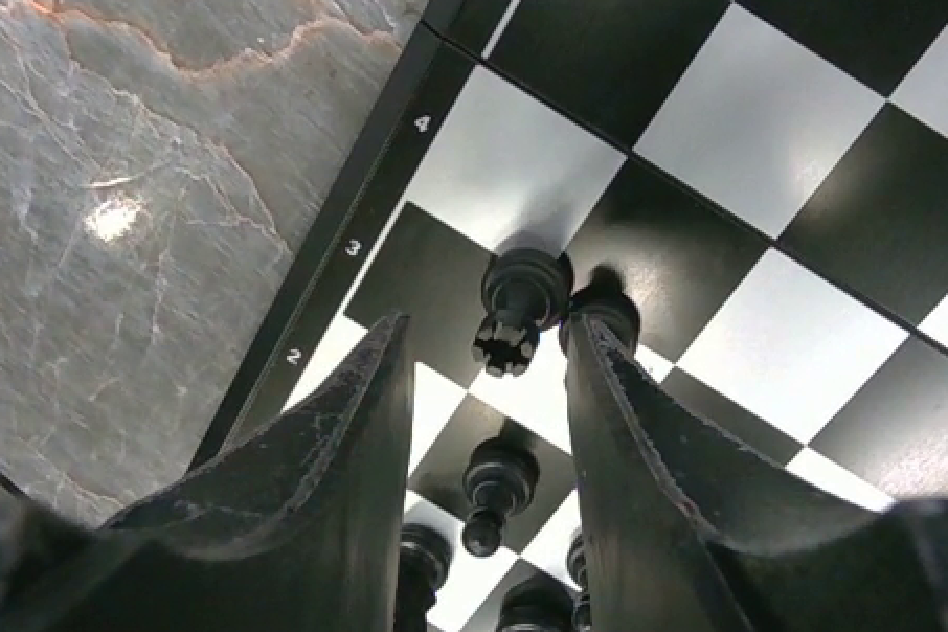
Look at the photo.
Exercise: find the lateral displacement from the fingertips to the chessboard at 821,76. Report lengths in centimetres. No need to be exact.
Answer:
For the fingers to line up with the chessboard at 821,76, the hand should shift 6 cm right.
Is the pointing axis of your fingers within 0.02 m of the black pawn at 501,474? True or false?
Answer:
false
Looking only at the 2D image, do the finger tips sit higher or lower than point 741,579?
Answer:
The finger tips are higher in the 2D image.
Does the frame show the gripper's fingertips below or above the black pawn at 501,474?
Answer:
In the frame, the gripper's fingertips are above the black pawn at 501,474.
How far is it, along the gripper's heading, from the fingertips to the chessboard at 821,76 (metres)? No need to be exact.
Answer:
Projected onto the approach axis, the distance from the fingertips to the chessboard at 821,76 comes to 0.04 m.
